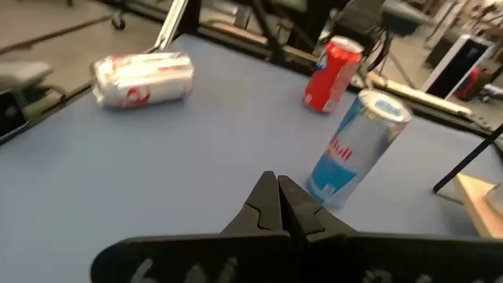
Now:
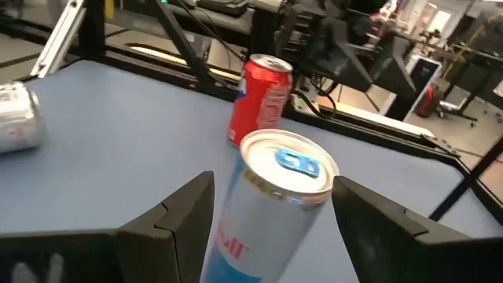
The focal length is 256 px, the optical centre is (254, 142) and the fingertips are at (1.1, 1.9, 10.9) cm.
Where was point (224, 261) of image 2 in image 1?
[334, 164]
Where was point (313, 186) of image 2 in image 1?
[399, 119]
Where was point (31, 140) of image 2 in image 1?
[187, 92]
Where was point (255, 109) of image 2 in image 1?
[331, 81]
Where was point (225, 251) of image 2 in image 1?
[337, 157]
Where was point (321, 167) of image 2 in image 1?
[401, 111]
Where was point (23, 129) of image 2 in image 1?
[187, 85]
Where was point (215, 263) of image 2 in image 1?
[325, 167]
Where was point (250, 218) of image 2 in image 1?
[360, 135]
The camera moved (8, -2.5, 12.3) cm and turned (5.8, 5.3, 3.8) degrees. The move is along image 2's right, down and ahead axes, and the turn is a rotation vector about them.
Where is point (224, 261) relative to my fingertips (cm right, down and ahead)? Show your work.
Same point in image 1: (334, 164)
Lens distortion: small
With the camera's turn undone = (334, 164) rotated by (-5.8, -5.3, -3.8) degrees = (312, 185)
Disparity in x = 312 - 224 = 88 px
Pixels from centre = 312 - 254 = 58 px
Depth = (focal length · move right - pixels from centre · move ahead) / disparity = (256 · 8 - 58 · 12.3) / 88 = (2048 - 713.4) / 88 = 1334.6 / 88 = 15.2 cm
Right of the camera = (x - centre x) · depth / focal length = (224 - 254) · 15.2 / 256 = -1.8 cm
Down from the camera = (y - centre y) · depth / focal length = (261 - 142) · 15.2 / 256 = 7.1 cm
From the fingertips = (right, down, depth) - fingertips = (-1.8, 7.1, 15.2) - (1.1, 1.9, 10.9) = (-2.9, 5.2, 4.3) cm
Between the fingers? no
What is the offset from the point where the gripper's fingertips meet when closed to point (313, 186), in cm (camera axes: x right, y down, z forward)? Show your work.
Same point in image 1: (399, 119)
Lens distortion: small
With the camera's turn undone = (399, 119) rotated by (-5.8, -5.3, -3.8) degrees = (368, 137)
Disparity in x = 368 - 313 = 55 px
Pixels from centre = 368 - 254 = 114 px
Depth = (focal length · move right - pixels from centre · move ahead) / disparity = (256 · 8 - 114 · 12.3) / 55 = (2048 - 1402.2) / 55 = 645.8 / 55 = 11.7 cm
Right of the camera = (x - centre x) · depth / focal length = (313 - 254) · 11.7 / 256 = 2.7 cm
Down from the camera = (y - centre y) · depth / focal length = (186 - 142) · 11.7 / 256 = 2.0 cm
From the fingertips = (right, down, depth) - fingertips = (2.7, 2.0, 11.7) - (1.1, 1.9, 10.9) = (1.6, 0.1, 0.8) cm
Between the fingers? maybe
